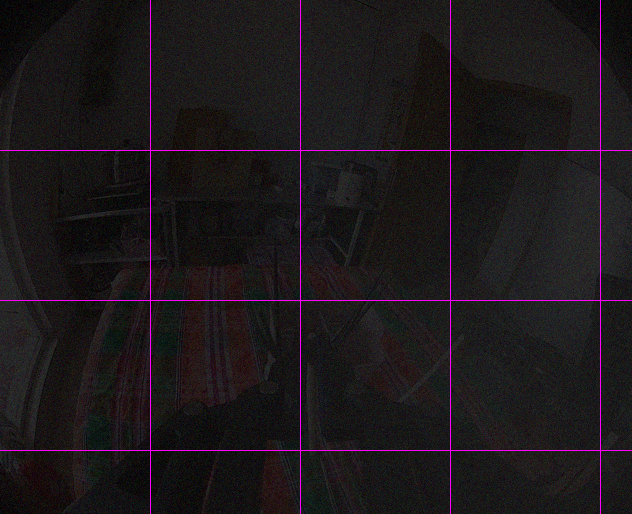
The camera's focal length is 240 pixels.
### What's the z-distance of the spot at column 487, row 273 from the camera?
2423 mm

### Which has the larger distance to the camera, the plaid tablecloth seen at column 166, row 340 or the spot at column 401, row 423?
the plaid tablecloth seen at column 166, row 340

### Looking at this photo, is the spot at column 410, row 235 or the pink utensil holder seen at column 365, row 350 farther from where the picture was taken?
the spot at column 410, row 235

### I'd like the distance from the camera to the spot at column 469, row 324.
149 mm

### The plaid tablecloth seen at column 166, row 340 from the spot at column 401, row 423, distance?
427 mm

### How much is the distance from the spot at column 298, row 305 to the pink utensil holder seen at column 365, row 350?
123 mm

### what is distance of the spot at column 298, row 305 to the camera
331 mm

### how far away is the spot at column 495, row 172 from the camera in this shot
2636 mm

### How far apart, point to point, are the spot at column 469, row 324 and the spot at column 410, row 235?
1645 mm

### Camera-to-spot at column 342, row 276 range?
672 mm

